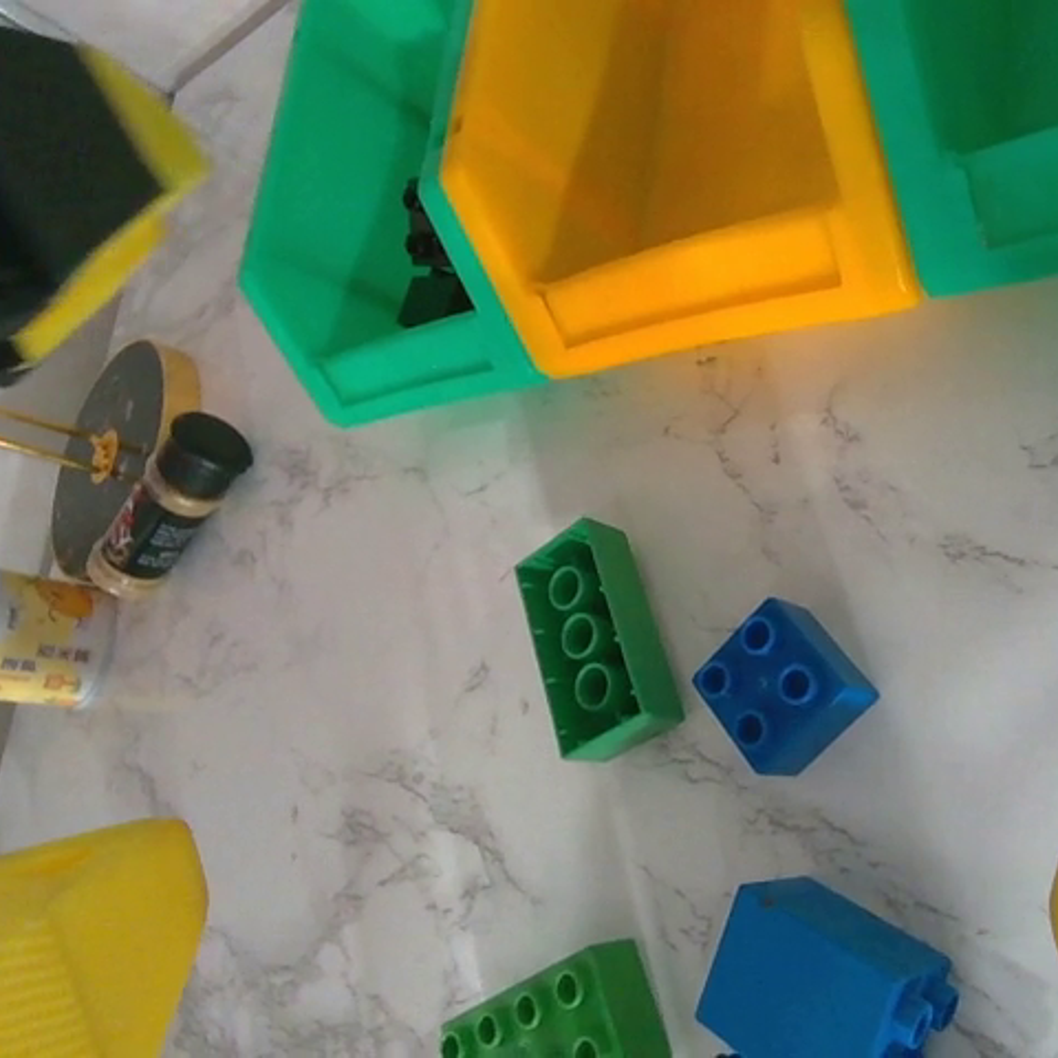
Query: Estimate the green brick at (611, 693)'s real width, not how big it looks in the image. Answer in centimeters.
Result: The real width of the green brick at (611, 693) is roughly 3.6cm.
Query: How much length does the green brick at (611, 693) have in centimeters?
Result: The physical length of the green brick at (611, 693) comes to roughly 6.7cm.
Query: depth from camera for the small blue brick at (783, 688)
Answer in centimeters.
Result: The photo places the small blue brick at (783, 688) at a depth of 20.4cm.
